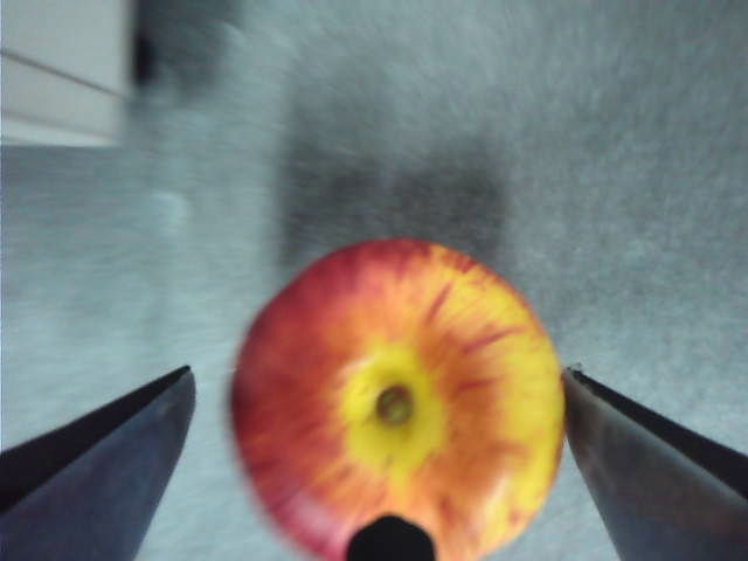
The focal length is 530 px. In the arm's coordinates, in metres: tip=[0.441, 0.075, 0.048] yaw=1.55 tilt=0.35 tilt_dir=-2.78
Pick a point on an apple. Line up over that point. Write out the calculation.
Apple: at (397, 409)
Where the gripper would land: (382, 380)
Gap right in the picture ≈ 0.006 m
Gap up in the picture ≈ 0.000 m
Picture right, in the arm's axes = (cos(yaw), sin(yaw)) = (cos(1.55), sin(1.55)) = (0.021, 1.000)
Picture up, in the arm's axes = (-sin(yaw), cos(yaw)) = (-1.000, 0.021)
Move = gap right × picture right + gap up × picture up = 0.006 × (0.021, 1.000) + 0.000 × (-1.000, 0.021) = (0.000, 0.006) m
Goal = tip + move = (0.441, 0.075) + (0.000, 0.006) = (0.441, 0.081) m
Distance to move = √(0.000² + 0.006²) = 0.006 m
Lined up already (within 0.02 m)? 0.006 < 0.02, so yes
